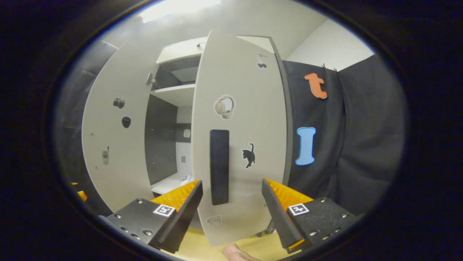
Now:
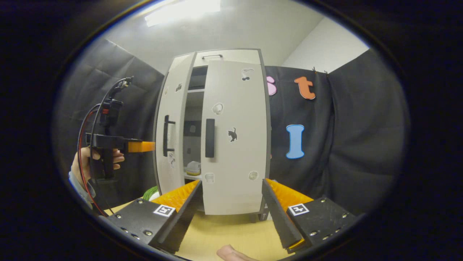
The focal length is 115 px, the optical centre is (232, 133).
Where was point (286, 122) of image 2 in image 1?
[296, 124]
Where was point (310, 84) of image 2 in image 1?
[321, 81]
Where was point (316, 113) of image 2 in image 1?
[328, 115]
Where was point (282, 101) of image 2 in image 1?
[292, 100]
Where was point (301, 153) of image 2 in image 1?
[312, 159]
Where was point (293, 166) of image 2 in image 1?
[302, 173]
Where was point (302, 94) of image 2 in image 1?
[314, 93]
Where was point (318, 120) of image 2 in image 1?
[330, 123]
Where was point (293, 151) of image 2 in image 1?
[303, 157]
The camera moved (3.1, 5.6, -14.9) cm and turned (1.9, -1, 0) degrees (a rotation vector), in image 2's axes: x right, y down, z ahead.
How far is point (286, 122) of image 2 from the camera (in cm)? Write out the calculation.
In image 1: (296, 124)
Lens distortion: too large to triangulate
Estimated depth ~ 89.5 cm
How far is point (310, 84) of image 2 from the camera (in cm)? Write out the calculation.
In image 1: (321, 81)
Lens distortion: too large to triangulate
Estimated depth ~ 85.0 cm
